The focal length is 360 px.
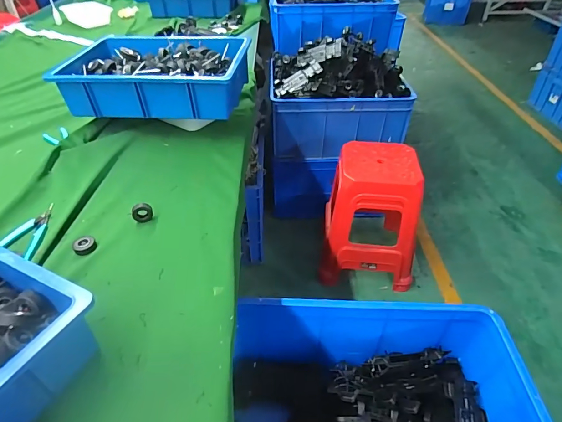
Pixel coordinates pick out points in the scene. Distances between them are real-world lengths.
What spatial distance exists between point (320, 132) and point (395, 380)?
0.969 meters

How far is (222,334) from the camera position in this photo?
1.677ft

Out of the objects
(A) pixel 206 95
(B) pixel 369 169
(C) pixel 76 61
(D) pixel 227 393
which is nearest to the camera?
(D) pixel 227 393

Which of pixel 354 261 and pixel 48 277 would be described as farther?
pixel 354 261

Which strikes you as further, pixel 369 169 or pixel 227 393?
pixel 369 169

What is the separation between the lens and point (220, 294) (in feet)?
1.840

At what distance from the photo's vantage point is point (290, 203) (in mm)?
1684

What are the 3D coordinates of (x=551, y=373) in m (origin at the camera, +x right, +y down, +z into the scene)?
(0.896, 0.537, 1.197)

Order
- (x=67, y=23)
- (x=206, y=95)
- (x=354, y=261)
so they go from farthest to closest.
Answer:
(x=67, y=23) → (x=354, y=261) → (x=206, y=95)

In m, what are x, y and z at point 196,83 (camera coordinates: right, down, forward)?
(-0.189, -0.284, 0.805)

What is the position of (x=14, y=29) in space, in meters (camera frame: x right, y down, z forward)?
(-1.139, -0.775, 1.541)

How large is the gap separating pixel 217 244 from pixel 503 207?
1.685 meters

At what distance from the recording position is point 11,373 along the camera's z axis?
370 mm

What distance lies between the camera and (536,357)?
4.089 ft

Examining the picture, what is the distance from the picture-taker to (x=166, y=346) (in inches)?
19.81

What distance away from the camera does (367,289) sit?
56.08 inches

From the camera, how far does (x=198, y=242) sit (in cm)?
64.4

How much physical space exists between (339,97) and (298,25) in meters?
0.460

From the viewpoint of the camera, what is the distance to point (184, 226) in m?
0.676

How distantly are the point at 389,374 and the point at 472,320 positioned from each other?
21.1 cm

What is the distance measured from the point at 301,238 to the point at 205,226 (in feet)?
3.608

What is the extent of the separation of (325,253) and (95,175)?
88.4 centimetres

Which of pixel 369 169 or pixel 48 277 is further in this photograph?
pixel 369 169
